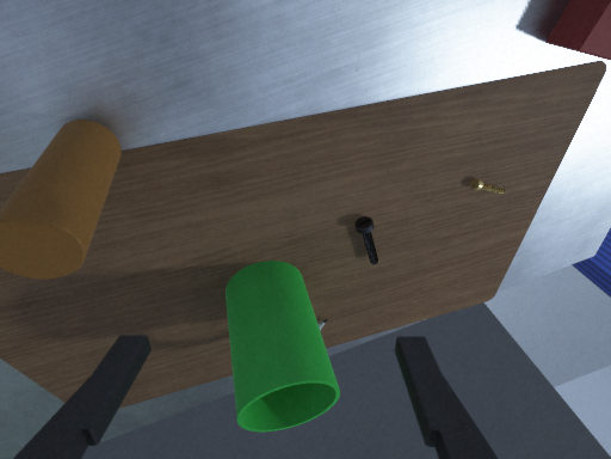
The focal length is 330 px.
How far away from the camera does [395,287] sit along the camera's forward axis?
356 millimetres

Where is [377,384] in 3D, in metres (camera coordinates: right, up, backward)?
(0.159, -0.340, -0.720)

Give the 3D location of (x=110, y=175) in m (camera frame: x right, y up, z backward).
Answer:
(-0.099, 0.028, -0.166)

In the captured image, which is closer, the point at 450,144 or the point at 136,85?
the point at 136,85

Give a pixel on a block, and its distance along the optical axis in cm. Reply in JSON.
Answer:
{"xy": [585, 28], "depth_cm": 19.5}

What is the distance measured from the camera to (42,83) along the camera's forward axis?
0.16m

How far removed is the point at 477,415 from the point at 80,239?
2.474 feet

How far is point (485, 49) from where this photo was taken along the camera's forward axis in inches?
8.28

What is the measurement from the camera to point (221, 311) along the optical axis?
1.008ft

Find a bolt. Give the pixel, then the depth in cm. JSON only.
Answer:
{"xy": [365, 228], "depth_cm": 26.5}

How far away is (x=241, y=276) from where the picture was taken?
0.27 m

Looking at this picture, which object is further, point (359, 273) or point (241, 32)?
point (359, 273)

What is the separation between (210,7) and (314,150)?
0.324 ft

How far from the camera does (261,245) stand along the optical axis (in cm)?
26.7

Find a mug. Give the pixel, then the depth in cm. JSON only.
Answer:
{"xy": [276, 349], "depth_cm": 21.8}

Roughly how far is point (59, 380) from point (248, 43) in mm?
345

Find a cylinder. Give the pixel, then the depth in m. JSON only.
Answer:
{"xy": [59, 202], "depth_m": 0.124}

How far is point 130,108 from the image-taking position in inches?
7.08

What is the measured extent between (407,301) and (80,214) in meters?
0.34

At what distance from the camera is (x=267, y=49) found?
0.586ft
